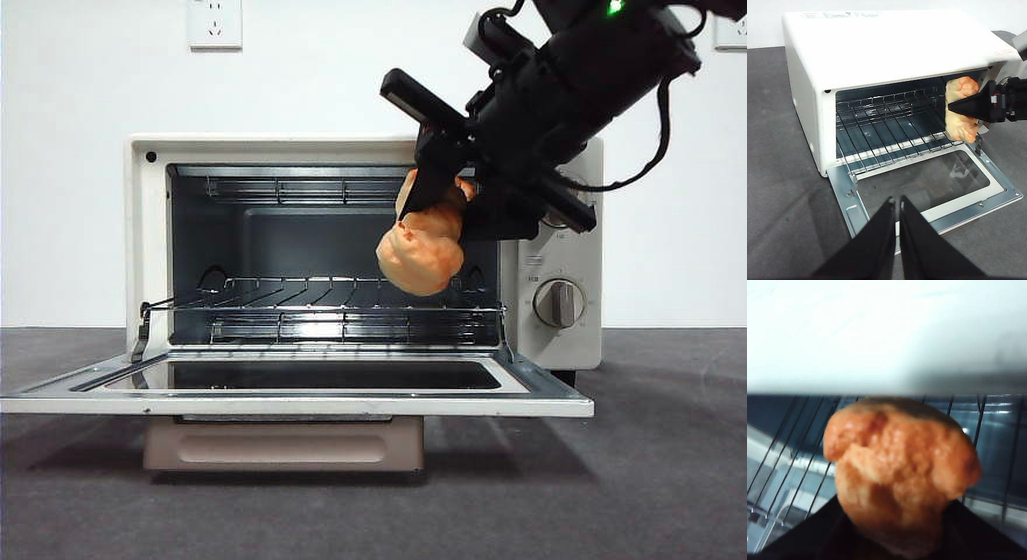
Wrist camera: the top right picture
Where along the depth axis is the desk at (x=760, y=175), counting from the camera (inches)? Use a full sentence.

From the viewpoint of this photo, the desk at (x=760, y=175) is 17.5in away.

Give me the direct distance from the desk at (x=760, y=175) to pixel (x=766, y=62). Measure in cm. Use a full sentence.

The segment joining the desk at (x=760, y=175) and pixel (x=766, y=62) has a length of 34.5cm.

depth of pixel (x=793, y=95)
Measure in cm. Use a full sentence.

Pixel (x=793, y=95) lies at roughly 50.8cm from the camera.

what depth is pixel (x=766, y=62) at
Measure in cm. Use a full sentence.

From where the picture was taken, pixel (x=766, y=62) is about 66.6cm away.

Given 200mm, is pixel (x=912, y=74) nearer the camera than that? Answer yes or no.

No.

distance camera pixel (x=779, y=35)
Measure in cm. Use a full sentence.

The depth of pixel (x=779, y=35) is 70.1cm.

